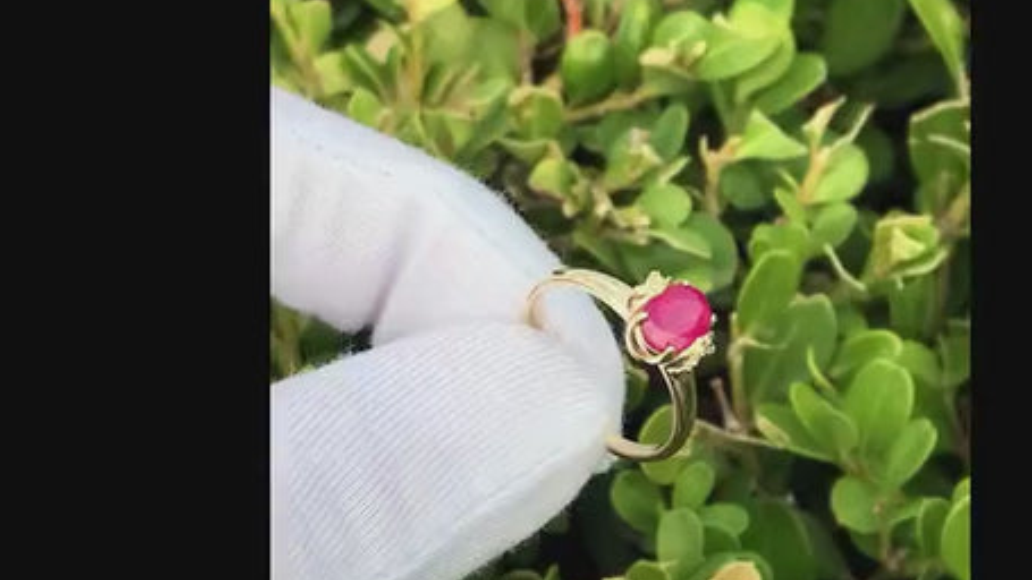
Query: Is the gold ring more than 15 cm from where the picture was taken? Write 1 for yes and 0 for no.
Result: 1
Query: State how much farther from the camera the green leaf near x=933, y=12 is than the ruby gemstone near x=677, y=318.
Result: about 7.0 cm
Query: Compute the depth of pixel x=817, y=517 in camera coordinates.
Result: about 32.7 cm
Query: Please estimate how far the ruby gemstone near x=677, y=318 lies from pixel x=357, y=243.
Result: about 5.5 cm
Query: What's the z-distance of the white cotton glove from the camera?
Result: about 28.0 cm
